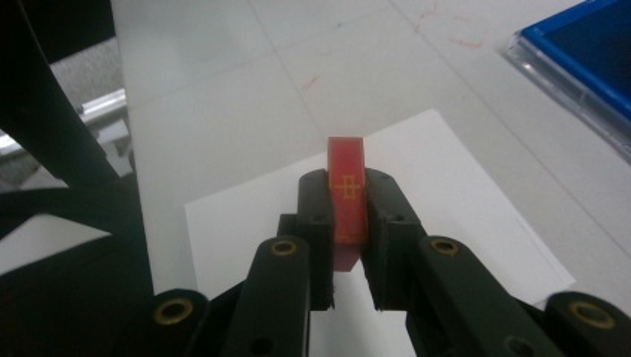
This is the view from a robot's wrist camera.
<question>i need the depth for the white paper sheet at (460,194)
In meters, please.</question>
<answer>0.158 m</answer>
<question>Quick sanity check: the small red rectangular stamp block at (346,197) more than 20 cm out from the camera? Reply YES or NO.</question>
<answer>NO</answer>
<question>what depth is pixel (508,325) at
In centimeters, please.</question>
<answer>4.9 cm</answer>
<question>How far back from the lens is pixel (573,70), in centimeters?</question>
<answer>16.6 cm</answer>
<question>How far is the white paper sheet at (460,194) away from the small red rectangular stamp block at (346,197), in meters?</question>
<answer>0.090 m</answer>
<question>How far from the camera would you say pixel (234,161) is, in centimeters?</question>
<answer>18.5 cm</answer>
